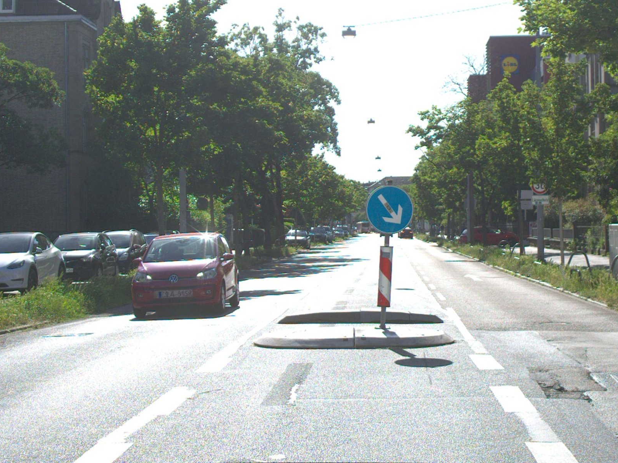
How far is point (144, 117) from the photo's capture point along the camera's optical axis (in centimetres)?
3861

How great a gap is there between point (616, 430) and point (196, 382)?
453 cm

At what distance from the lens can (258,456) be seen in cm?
859

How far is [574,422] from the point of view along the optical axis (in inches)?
387

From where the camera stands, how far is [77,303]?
2501 cm

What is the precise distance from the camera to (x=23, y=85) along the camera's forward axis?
65.3 metres

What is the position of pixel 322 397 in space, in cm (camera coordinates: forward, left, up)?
(1168, -12, -146)

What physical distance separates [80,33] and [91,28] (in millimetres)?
673

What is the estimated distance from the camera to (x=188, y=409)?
10887 millimetres

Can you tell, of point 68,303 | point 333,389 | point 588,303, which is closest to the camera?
point 333,389

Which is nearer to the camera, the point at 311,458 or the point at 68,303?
the point at 311,458

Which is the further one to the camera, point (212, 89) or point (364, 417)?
point (212, 89)

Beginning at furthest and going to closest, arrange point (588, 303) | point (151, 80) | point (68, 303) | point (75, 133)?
point (75, 133) > point (151, 80) > point (588, 303) > point (68, 303)

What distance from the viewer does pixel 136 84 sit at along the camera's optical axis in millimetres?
39348

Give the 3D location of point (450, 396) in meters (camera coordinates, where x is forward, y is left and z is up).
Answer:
(11.34, -1.21, -1.40)

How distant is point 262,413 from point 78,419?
146cm

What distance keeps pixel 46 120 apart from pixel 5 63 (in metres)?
10.2

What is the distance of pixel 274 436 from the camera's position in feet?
30.6

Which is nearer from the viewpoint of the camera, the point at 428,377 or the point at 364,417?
the point at 364,417

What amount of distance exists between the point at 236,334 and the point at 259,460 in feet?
33.2

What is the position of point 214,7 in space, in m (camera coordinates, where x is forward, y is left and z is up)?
(39.17, 2.80, 6.61)

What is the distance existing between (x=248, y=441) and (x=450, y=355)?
605 centimetres

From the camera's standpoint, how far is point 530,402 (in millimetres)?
10925
